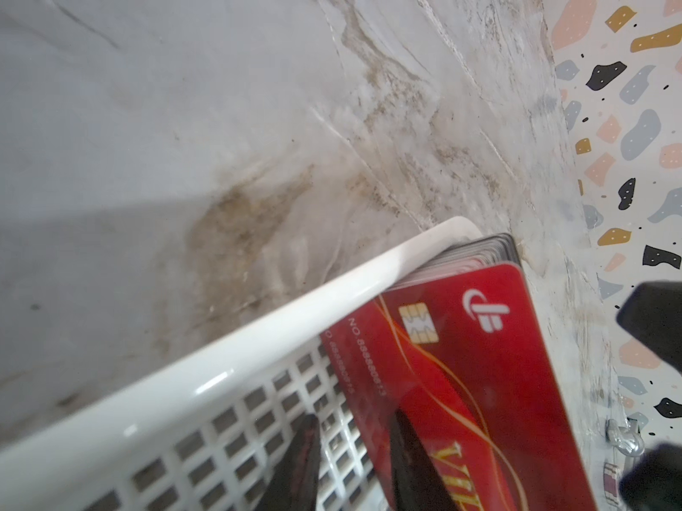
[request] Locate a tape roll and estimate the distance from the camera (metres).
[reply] I can't spot any tape roll.
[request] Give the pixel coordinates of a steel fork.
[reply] No steel fork in view, so I can't say.
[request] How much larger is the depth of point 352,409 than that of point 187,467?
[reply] It's 0.030 m deeper.
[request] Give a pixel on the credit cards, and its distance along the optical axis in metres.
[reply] 460,354, 0.071 m
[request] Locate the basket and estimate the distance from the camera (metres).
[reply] 260,326, 0.053 m
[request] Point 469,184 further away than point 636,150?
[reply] No.
